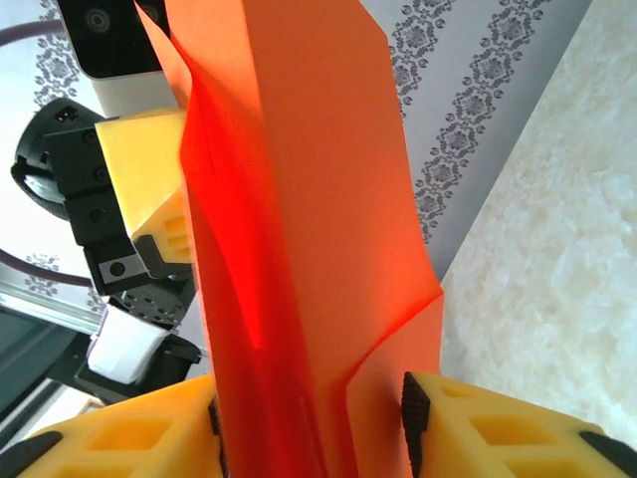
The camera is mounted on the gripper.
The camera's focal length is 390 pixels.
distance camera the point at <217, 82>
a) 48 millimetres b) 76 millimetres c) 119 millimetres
b)
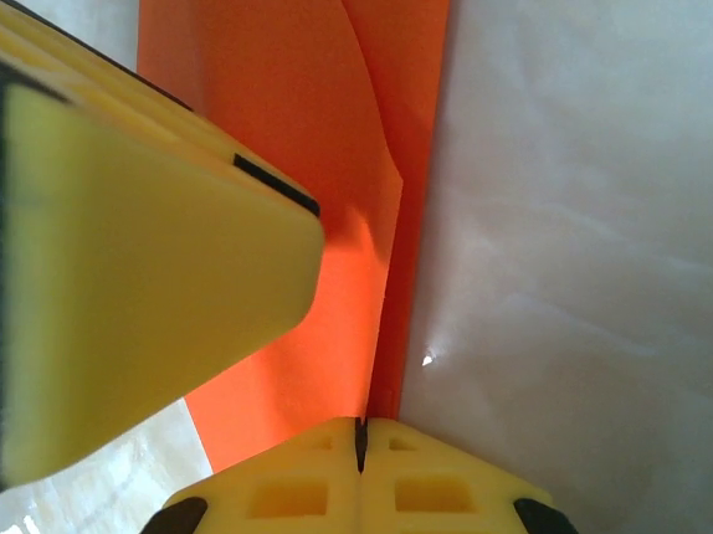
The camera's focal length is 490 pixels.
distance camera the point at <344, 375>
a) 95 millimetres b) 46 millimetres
a)
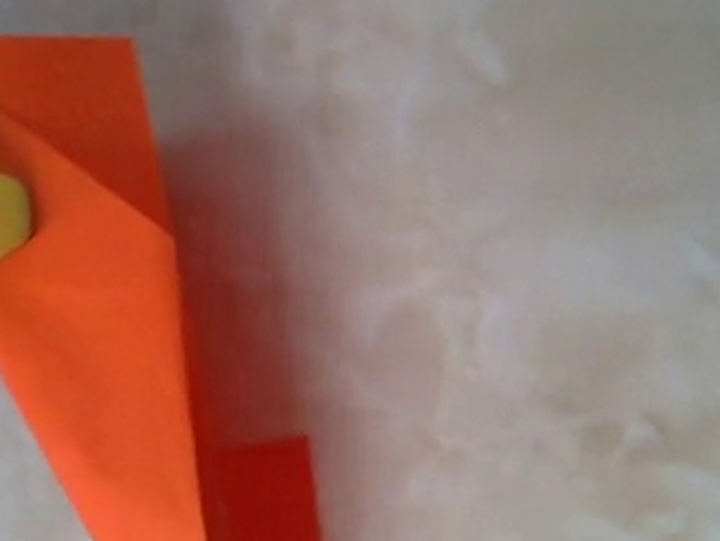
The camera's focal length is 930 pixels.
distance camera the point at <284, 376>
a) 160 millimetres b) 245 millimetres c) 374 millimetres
b)
